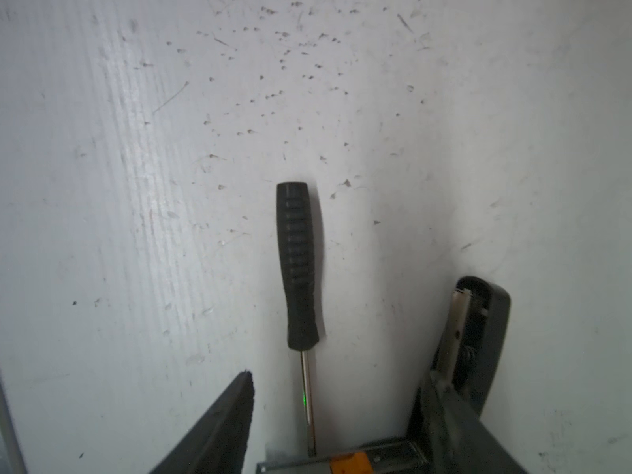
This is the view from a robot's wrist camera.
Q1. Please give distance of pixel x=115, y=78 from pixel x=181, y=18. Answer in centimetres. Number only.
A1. 3.8

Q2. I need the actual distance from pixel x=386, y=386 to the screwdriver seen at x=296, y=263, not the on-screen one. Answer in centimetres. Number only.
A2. 8.9

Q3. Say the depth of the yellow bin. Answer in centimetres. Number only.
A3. not in the image

